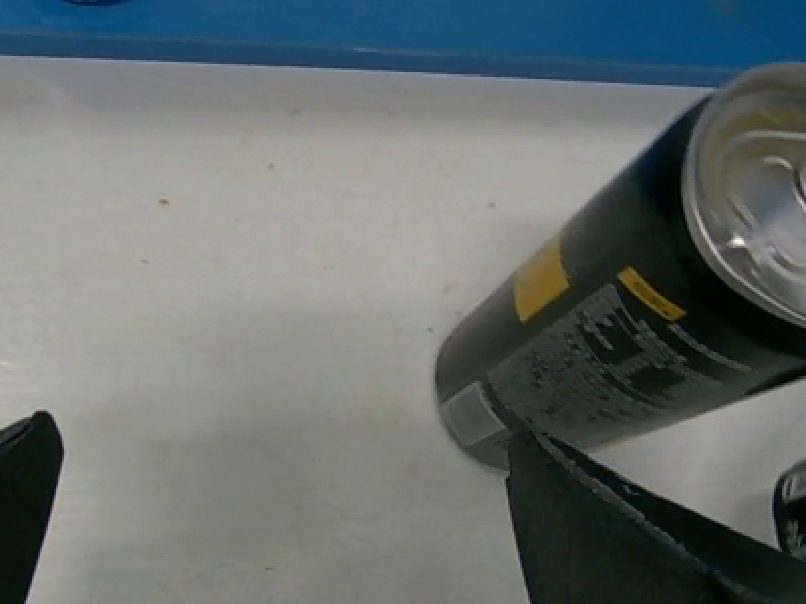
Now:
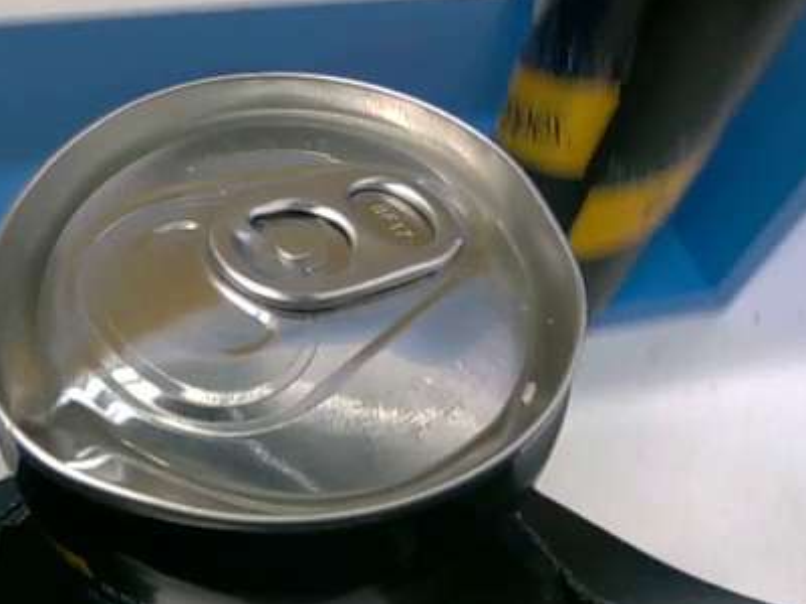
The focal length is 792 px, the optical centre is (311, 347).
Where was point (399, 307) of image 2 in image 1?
moved
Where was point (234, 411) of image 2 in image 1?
moved
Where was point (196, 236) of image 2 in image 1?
moved
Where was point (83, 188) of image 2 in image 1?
moved
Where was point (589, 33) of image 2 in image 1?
out of view
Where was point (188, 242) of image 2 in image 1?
moved
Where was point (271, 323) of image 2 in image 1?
moved
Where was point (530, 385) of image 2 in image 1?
moved
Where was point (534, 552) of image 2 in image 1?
on the gripper
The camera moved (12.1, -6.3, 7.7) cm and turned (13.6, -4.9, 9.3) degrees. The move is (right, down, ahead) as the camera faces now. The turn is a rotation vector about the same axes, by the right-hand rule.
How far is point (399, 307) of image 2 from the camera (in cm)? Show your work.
Same point in image 1: it moved, so can't triangulate
Estimated depth ≈ 6.7 cm
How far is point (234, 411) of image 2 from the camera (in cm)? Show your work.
Same point in image 1: it moved, so can't triangulate
Estimated depth ≈ 6.0 cm
